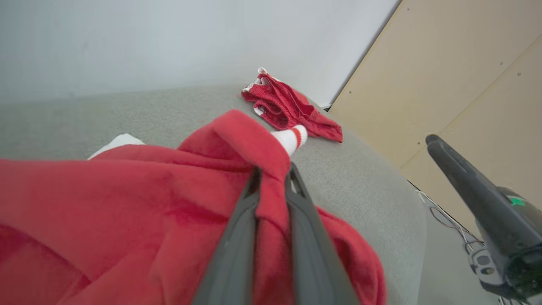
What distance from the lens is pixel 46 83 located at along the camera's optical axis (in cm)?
30.5

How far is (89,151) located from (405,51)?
1.26 m

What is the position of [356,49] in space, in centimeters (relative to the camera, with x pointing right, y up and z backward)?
(44.3, 50.0, -107.4)

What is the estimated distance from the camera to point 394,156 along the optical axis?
1130 mm

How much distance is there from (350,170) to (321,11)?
0.57 metres

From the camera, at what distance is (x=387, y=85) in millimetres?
1093

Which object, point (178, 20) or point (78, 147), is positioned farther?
point (178, 20)

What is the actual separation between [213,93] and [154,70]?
16.9 cm

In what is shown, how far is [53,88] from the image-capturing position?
316 millimetres

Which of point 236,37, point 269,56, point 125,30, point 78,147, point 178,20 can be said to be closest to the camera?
point 78,147

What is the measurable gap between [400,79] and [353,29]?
372 millimetres

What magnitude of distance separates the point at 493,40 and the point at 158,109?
48.36 inches

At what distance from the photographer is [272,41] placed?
0.62m

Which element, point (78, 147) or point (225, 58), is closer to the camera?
point (78, 147)

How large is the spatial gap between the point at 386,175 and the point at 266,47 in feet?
1.56

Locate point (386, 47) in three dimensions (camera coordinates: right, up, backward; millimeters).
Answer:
(589, 503, -1048)

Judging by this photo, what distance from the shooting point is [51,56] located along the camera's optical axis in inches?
11.34

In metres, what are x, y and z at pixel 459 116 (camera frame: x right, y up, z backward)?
(0.888, 0.139, -0.952)

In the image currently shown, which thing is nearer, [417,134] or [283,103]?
[283,103]

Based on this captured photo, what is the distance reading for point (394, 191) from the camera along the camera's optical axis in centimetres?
39.8

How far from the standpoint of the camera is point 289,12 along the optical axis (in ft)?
1.93

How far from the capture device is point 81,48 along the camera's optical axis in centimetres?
31.1

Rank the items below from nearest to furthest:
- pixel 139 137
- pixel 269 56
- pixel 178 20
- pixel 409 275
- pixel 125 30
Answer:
pixel 139 137, pixel 409 275, pixel 125 30, pixel 178 20, pixel 269 56
